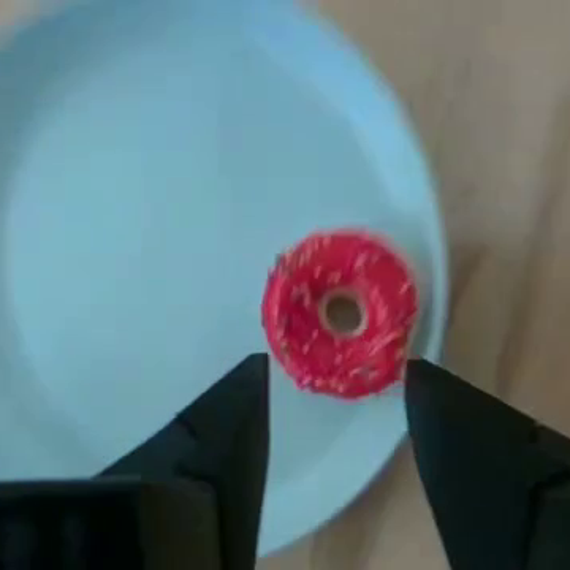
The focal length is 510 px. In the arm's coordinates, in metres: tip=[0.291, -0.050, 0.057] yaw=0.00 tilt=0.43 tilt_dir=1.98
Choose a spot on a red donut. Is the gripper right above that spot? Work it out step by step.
Red donut: at (341, 290)
Going straight down, the gripper lands at: (357, 363)
Gap right in the image ≈ -0.005 m
Gap up in the image ≈ 0.022 m
Image right, in the arm's axes = (cos(yaw), sin(yaw)) = (cos(0.00), sin(0.00)) = (1.000, 0.000)
Image up, in the arm's axes = (-sin(yaw), cos(yaw)) = (0.000, 1.000)
Move = gap right · image right + gap up · image up = -0.005 · (1.000, 0.000) + 0.022 · (0.000, 1.000) = (-0.005, 0.022) m
New position = tip + move = (0.291, -0.050) + (-0.005, 0.022) = (0.286, -0.028) m
Length of the move = √((-0.005)² + 0.022²) = 0.023 m
Lined up (within 0.02 m)? 0.023 ≥ 0.02, so no
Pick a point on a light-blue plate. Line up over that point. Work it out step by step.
Light-blue plate: at (171, 132)
Going straight down, the gripper lands at: (357, 363)
Gap right in the image ≈ -0.065 m
Gap up in the image ≈ 0.078 m
Image right, in the arm's axes = (cos(yaw), sin(yaw)) = (cos(0.00), sin(0.00)) = (1.000, 0.000)
Image up, in the arm's axes = (-sin(yaw), cos(yaw)) = (0.000, 1.000)
Move = gap right · image right + gap up · image up = -0.065 · (1.000, 0.000) + 0.078 · (0.000, 1.000) = (-0.065, 0.078) m
New position = tip + move = (0.291, -0.050) + (-0.065, 0.078) = (0.226, 0.028) m
Length of the move = √((-0.065)² + 0.078²) = 0.102 m
Already lined up (within 0.02 m)? 0.102 ≥ 0.02, so no
